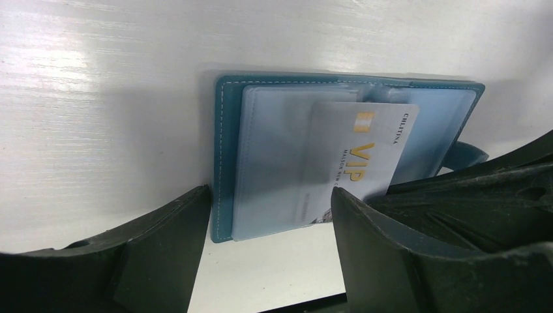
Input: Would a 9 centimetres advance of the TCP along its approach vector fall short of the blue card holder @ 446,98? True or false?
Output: false
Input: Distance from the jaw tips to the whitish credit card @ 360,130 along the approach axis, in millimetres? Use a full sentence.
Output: Along the gripper's pointing direction, the whitish credit card @ 360,130 lies ahead of the fingertips by 20 millimetres.
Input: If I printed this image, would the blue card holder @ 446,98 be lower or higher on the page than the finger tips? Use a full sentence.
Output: In the image, the blue card holder @ 446,98 appears higher than the finger tips.
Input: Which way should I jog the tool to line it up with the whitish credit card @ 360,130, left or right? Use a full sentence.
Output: Relative to the end effector, the whitish credit card @ 360,130 falls on the right.
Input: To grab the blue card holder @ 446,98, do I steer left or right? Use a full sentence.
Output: From the hand's current position, the blue card holder @ 446,98 is to the right.
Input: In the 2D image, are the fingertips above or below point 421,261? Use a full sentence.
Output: The fingertips appear above point 421,261 in the 2D image.
